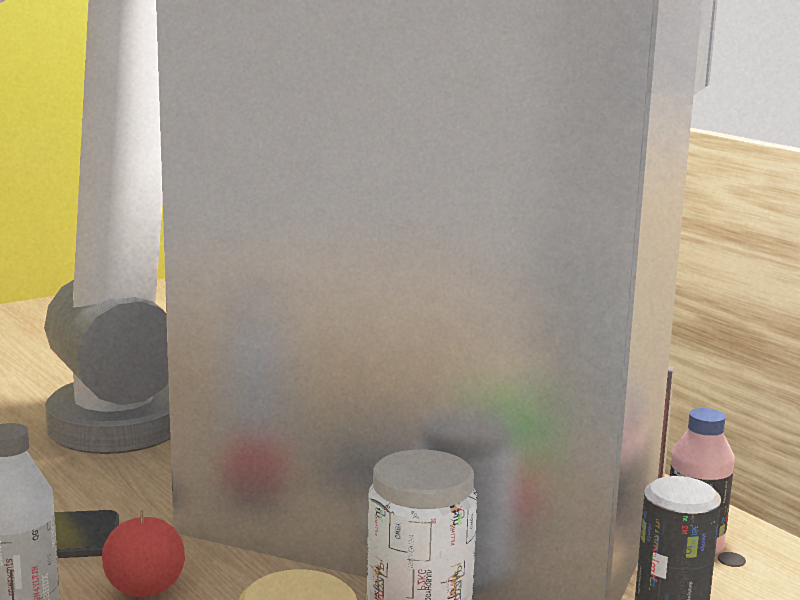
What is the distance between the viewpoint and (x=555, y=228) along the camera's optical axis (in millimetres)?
868

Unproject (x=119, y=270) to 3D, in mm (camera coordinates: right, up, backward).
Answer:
(-274, 29, -1204)

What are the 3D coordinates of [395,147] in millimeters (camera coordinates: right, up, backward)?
(-3, 111, -898)

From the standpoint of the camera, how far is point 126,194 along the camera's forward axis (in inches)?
46.73

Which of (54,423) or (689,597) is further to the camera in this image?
(54,423)

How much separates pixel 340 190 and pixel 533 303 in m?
0.168

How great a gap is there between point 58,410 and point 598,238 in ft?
2.082

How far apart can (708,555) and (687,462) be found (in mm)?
183

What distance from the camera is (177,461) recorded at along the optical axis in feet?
3.451

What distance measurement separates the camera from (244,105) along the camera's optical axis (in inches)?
36.87

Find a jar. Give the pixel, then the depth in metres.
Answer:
(421, 527), 0.875 metres

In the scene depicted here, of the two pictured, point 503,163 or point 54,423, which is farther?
point 54,423

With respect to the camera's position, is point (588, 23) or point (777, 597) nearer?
point (588, 23)

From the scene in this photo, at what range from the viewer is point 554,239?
87.0 centimetres

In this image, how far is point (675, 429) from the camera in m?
1.584

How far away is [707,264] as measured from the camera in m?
1.498

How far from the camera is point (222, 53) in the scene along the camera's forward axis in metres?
0.932

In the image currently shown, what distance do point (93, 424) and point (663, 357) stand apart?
1.839ft
